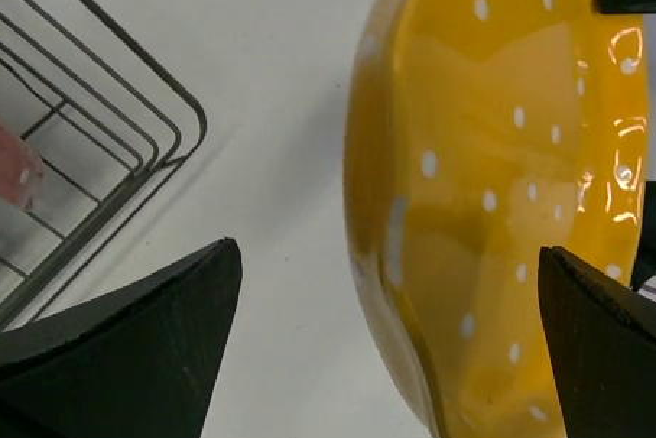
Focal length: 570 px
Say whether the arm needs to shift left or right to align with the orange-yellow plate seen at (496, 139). Right
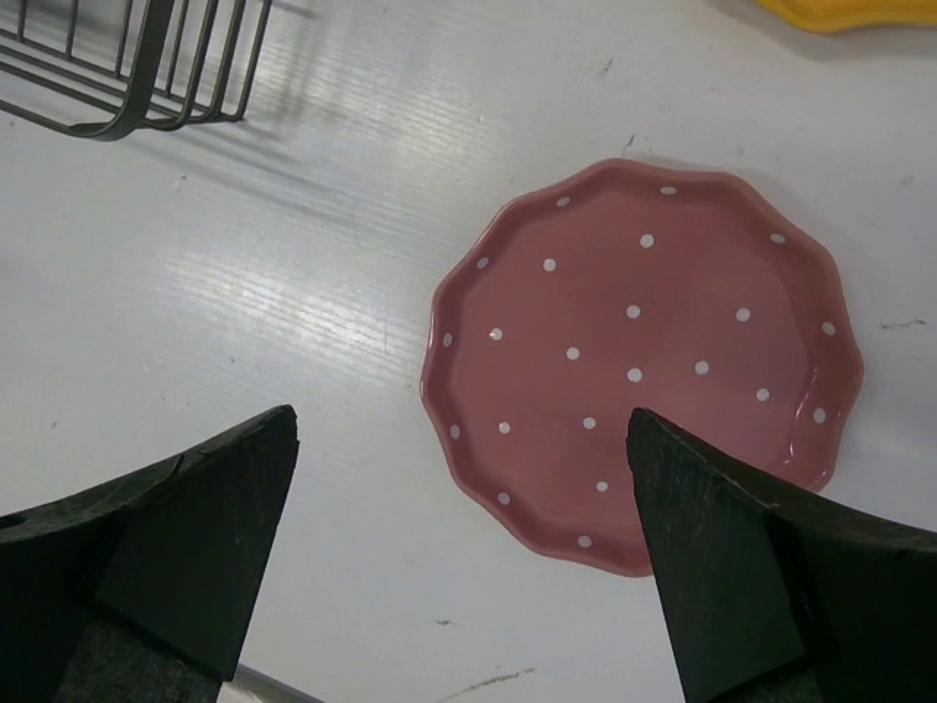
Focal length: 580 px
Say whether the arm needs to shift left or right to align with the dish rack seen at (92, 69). Left
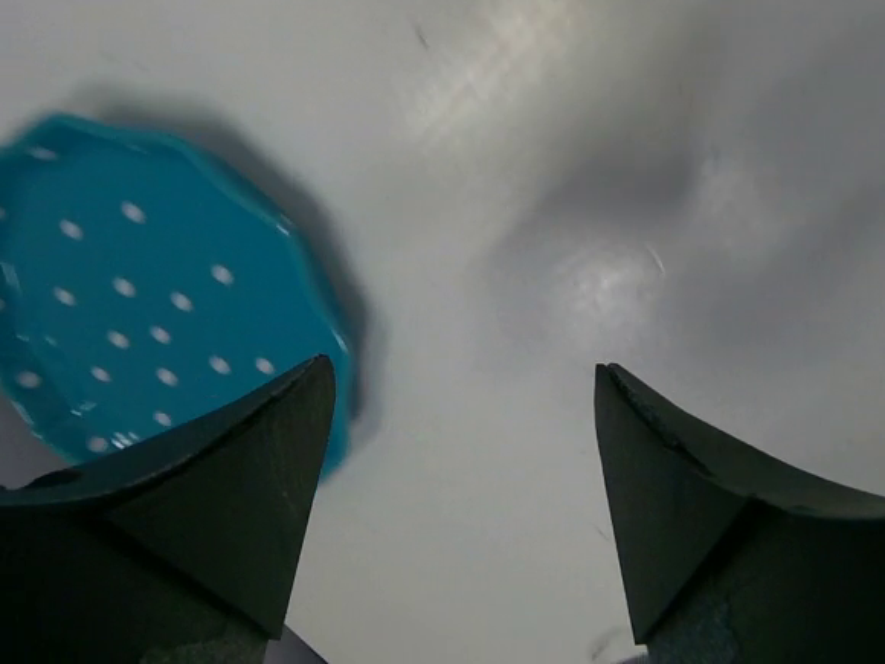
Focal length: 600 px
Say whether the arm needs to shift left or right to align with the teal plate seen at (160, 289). Left
